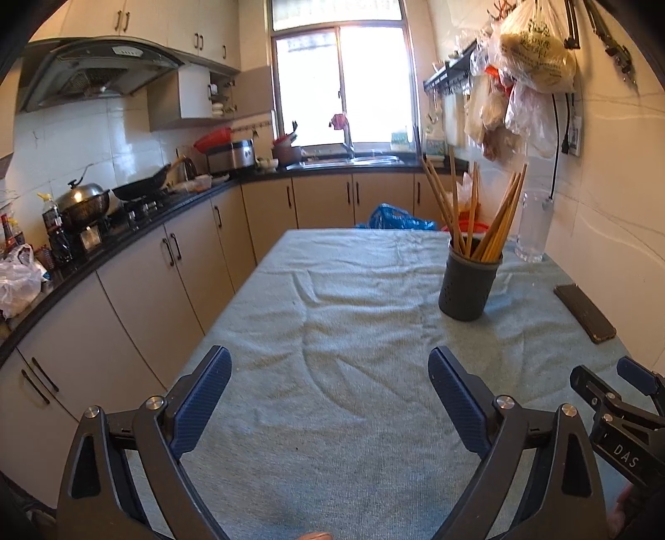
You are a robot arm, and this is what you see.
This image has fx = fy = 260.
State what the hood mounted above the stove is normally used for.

Drawing away cooking smoke and fumes

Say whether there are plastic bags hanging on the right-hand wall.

Yes, several plastic bags are hanging on the right-hand wall.

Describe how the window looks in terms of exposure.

The window is very bright and overexposed, so little can be seen outside.

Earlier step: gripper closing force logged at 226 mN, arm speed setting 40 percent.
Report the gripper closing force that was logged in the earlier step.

The logged gripper closing force was 226 mN.

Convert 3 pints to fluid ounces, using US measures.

48 US fluid ounces

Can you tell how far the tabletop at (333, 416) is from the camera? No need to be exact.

about 0.23 m

